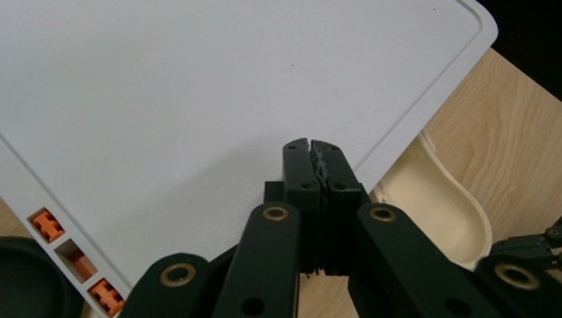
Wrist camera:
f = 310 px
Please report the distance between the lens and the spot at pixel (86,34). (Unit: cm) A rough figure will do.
12 cm
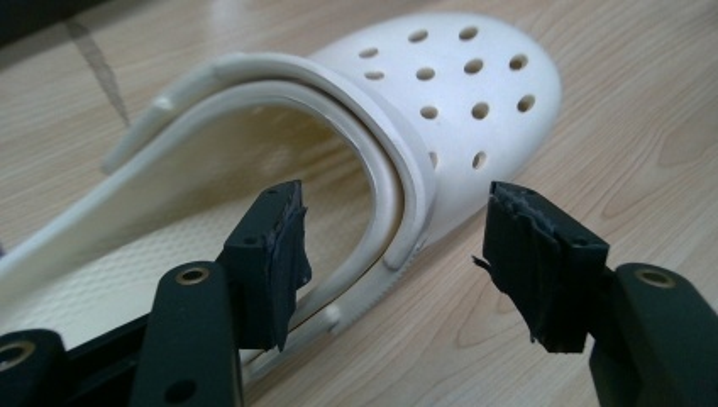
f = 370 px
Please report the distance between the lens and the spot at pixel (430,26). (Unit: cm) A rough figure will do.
16 cm
